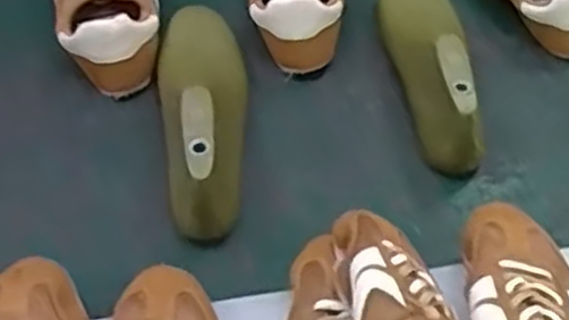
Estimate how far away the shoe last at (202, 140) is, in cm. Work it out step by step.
Edge pixels: (196, 6), (212, 243)
Actual size ~ 22.0 cm
Size in pixels = sqrt((212 - 196)**2 + (243 - 6)**2) = 238 px
Focal length ~ 820 px
Depth = focal length * actual size / size in pixels = 820 * 22.0 / 238 = 75.8 cm
